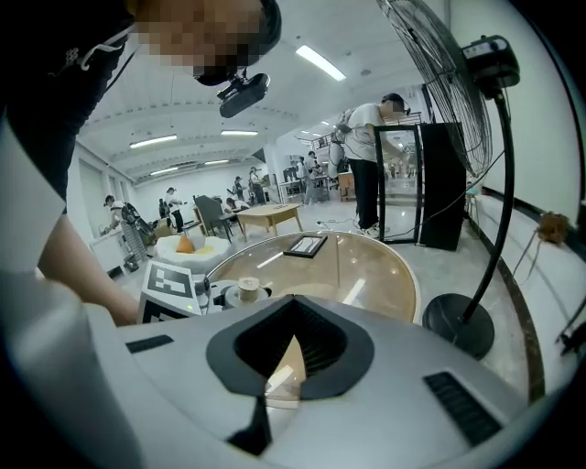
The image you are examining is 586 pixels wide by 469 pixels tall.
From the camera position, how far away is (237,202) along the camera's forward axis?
383.4 cm

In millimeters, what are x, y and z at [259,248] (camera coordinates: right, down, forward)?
(-158, 85, 587)

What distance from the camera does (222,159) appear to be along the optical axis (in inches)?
206.87

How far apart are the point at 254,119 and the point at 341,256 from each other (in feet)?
16.098

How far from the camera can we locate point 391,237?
1190 millimetres

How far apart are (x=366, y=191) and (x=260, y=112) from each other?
12.369ft

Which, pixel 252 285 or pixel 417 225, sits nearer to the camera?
pixel 252 285

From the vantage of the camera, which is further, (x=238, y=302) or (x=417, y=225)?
(x=417, y=225)

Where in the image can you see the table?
(367, 274)

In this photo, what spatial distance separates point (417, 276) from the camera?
775 mm

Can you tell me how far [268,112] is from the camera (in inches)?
128.34

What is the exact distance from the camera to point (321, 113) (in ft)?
12.426

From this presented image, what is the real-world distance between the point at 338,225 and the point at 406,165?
1.232 metres

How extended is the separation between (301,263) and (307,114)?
17.178ft

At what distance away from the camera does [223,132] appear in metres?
3.315

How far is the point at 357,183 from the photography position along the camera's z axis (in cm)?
142.3

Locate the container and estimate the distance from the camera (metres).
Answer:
(246, 289), 0.188 metres

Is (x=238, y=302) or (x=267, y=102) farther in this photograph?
(x=267, y=102)

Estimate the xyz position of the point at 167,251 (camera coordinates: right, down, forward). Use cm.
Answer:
(-136.5, 23.8, 114.6)
